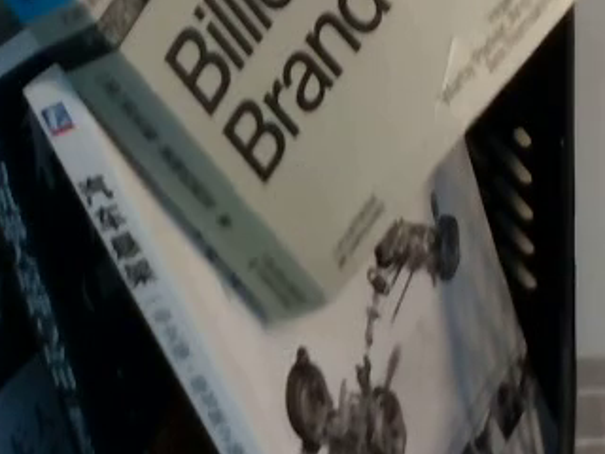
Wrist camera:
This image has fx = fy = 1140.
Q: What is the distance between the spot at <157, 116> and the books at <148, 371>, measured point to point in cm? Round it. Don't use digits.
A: Fifteen centimetres.
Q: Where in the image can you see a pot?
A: Pot not visible.
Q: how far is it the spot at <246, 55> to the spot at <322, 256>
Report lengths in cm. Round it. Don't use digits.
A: Six centimetres.
